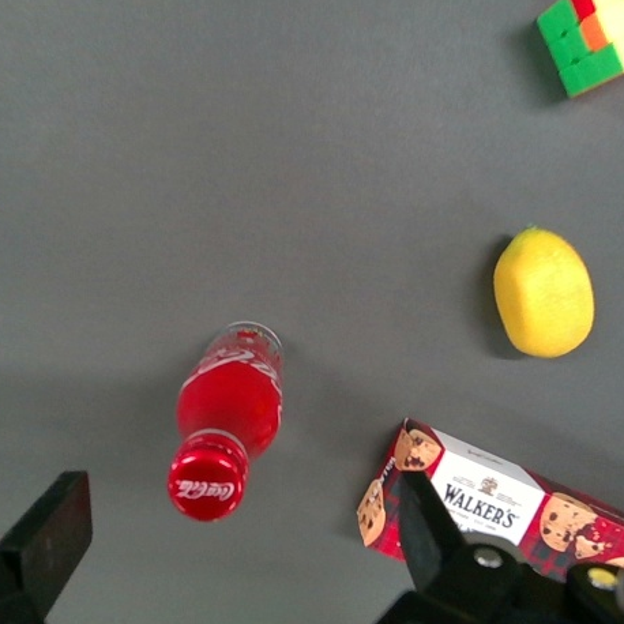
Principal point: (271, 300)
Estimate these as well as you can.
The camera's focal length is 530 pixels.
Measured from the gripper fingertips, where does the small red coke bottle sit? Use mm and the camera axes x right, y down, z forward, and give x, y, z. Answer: [-9, -11, 82]
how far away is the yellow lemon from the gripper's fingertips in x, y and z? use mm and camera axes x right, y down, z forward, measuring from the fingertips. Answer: [172, -62, 159]
